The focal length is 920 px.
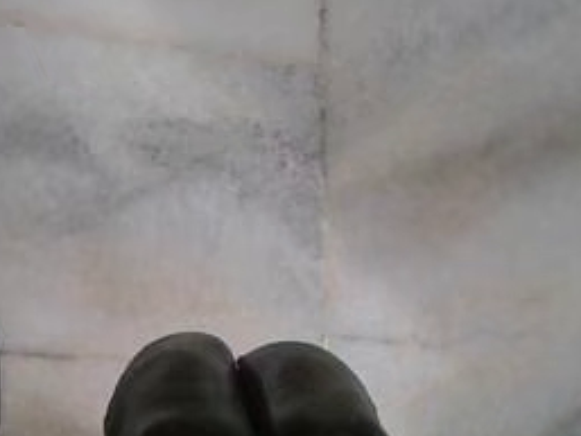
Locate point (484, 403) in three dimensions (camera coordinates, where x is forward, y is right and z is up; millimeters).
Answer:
(665, 135, -132)

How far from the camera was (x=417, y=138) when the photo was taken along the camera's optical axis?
0.66 metres

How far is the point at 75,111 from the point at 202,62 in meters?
0.09

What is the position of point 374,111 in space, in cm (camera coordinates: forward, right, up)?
(65.0, 5.3, 7.0)

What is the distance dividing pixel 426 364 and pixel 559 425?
0.11m

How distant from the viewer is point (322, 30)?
0.64 metres

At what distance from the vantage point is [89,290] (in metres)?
0.61

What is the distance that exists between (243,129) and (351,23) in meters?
0.10

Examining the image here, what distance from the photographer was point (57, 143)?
60.7cm

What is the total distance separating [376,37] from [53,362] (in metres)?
0.31

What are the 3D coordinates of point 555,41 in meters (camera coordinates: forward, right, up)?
(0.677, 0.176, 0.118)

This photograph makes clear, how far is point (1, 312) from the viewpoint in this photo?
0.60 metres

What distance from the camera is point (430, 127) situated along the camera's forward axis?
2.160 feet

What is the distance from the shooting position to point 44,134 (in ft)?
1.99

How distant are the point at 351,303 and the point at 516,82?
0.620 ft

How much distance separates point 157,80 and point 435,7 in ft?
0.64

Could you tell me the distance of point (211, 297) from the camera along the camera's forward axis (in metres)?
0.63

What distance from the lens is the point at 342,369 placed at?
0.09m
